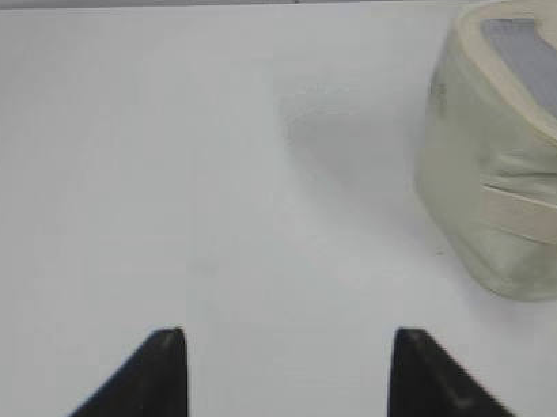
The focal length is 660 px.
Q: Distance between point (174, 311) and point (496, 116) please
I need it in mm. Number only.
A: 200
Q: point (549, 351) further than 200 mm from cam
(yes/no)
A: Yes
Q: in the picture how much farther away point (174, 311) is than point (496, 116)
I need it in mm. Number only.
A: 67
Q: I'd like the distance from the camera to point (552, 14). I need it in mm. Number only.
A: 349
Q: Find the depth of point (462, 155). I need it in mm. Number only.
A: 353
